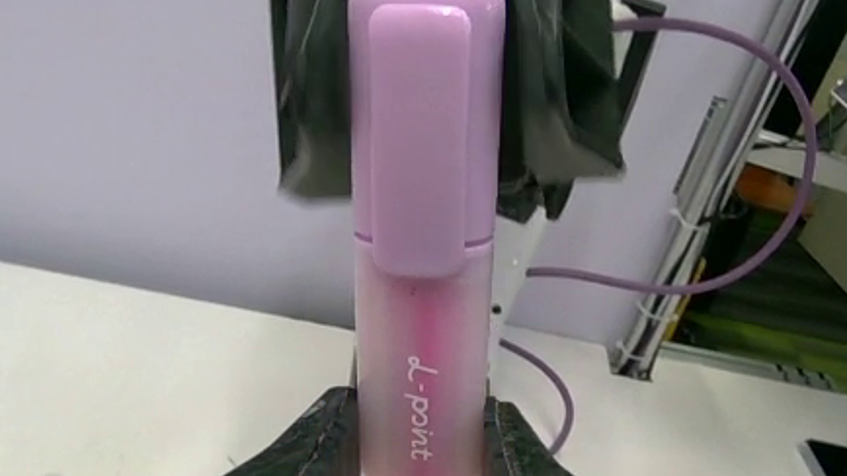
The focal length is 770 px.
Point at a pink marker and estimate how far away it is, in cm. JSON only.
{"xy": [426, 28], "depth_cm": 11.1}
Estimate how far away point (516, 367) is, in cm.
80.2
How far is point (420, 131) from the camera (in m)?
0.115
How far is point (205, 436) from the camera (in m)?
0.618
